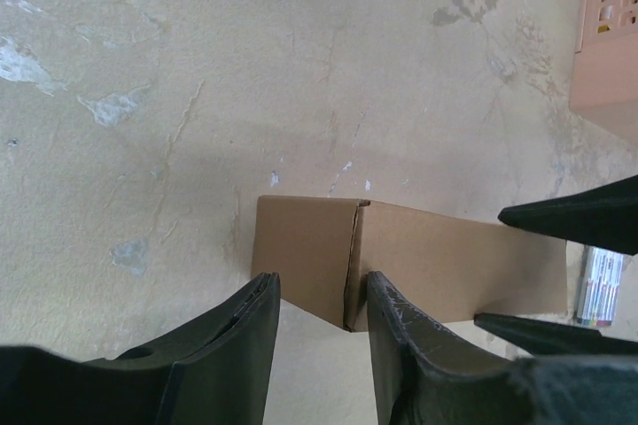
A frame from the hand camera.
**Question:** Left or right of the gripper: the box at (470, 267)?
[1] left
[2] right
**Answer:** 2

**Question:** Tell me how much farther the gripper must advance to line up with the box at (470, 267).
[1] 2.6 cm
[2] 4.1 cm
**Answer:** 1

